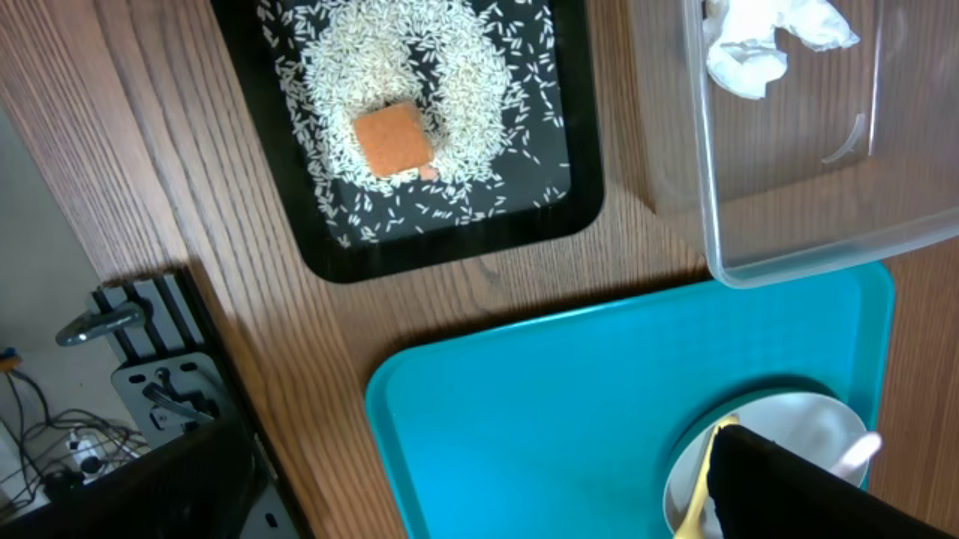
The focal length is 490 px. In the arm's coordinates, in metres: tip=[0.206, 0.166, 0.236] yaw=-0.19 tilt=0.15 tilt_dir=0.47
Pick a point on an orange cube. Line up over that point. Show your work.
Orange cube: at (397, 150)
Where the gripper would land: (437, 191)
Offset right in the image ≈ -0.023 m
Offset up in the image ≈ 0.029 m
Image right, in the arm's axes = (cos(yaw), sin(yaw)) = (cos(-0.19), sin(-0.19)) = (0.982, -0.189)
Image up, in the arm's axes = (-sin(yaw), cos(yaw)) = (0.189, 0.982)
Move = offset right × image right + offset up × image up = -0.023 × (0.982, -0.189) + 0.029 × (0.189, 0.982) = (-0.017, 0.033) m
New position = tip + move = (0.206, 0.166) + (-0.017, 0.033) = (0.189, 0.199) m
Length of the move = √((-0.017)² + 0.033²) = 0.037 m
Lined up before the move (within 0.02 m)? 0.037 ≥ 0.02, so no
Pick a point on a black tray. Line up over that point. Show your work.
Black tray: at (361, 262)
Where the gripper would land: (437, 191)
Offset right in the image ≈ -0.051 m
Offset up in the image ≈ -0.046 m
Image right, in the arm's axes = (cos(yaw), sin(yaw)) = (cos(-0.19), sin(-0.19)) = (0.982, -0.189)
Image up, in the arm's axes = (-sin(yaw), cos(yaw)) = (0.189, 0.982)
Move = offset right × image right + offset up × image up = -0.051 × (0.982, -0.189) + (-0.046) × (0.189, 0.982) = (-0.059, -0.036) m
New position = tip + move = (0.206, 0.166) + (-0.059, -0.036) = (0.147, 0.130) m
Length of the move = √((-0.059)² + (-0.036)²) = 0.069 m
Lined up before the move (within 0.02 m)? 0.069 ≥ 0.02, so no
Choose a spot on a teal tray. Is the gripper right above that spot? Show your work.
Teal tray: at (534, 412)
Where the gripper would land: (437, 191)
Offset right in the image ≈ 0.075 m
Offset up in the image ≈ -0.181 m
Image right, in the arm's axes = (cos(yaw), sin(yaw)) = (cos(-0.19), sin(-0.19)) = (0.982, -0.189)
Image up, in the arm's axes = (-sin(yaw), cos(yaw)) = (0.189, 0.982)
Move = offset right × image right + offset up × image up = 0.075 × (0.982, -0.189) + (-0.181) × (0.189, 0.982) = (0.039, -0.192) m
New position = tip + move = (0.206, 0.166) + (0.039, -0.192) = (0.245, -0.026) m
Length of the move = √(0.039² + (-0.192)²) = 0.196 m
Lined up (within 0.02 m)? 0.196 ≥ 0.02, so no
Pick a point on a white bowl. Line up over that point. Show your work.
White bowl: at (806, 421)
Where the gripper would land: (437, 191)
Offset right in the image ≈ 0.311 m
Offset up in the image ≈ -0.200 m
Image right, in the arm's axes = (cos(yaw), sin(yaw)) = (cos(-0.19), sin(-0.19)) = (0.982, -0.189)
Image up, in the arm's axes = (-sin(yaw), cos(yaw)) = (0.189, 0.982)
Move = offset right × image right + offset up × image up = 0.311 × (0.982, -0.189) + (-0.200) × (0.189, 0.982) = (0.268, -0.255) m
New position = tip + move = (0.206, 0.166) + (0.268, -0.255) = (0.474, -0.089) m
Length of the move = √(0.268² + (-0.255)²) = 0.370 m
Lined up before the move (within 0.02 m)? 0.370 ≥ 0.02, so no
